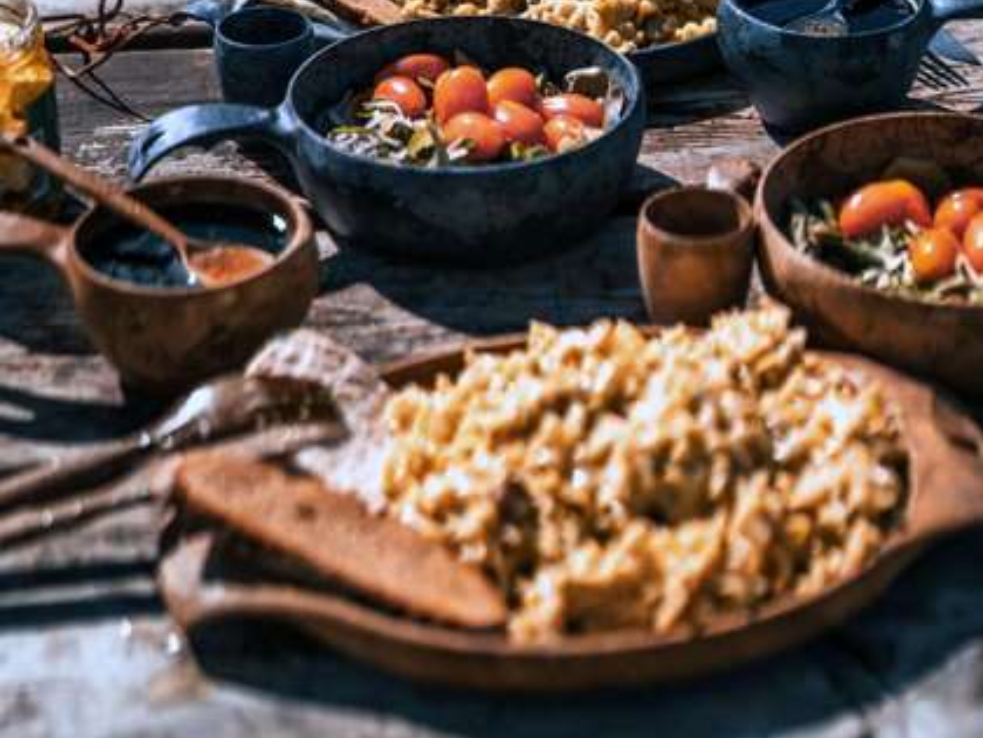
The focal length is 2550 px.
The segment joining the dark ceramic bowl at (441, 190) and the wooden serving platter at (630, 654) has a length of 25.2 centimetres.
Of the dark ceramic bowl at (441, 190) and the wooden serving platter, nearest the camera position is the wooden serving platter.
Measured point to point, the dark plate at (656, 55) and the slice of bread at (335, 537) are 38.8 centimetres apart.
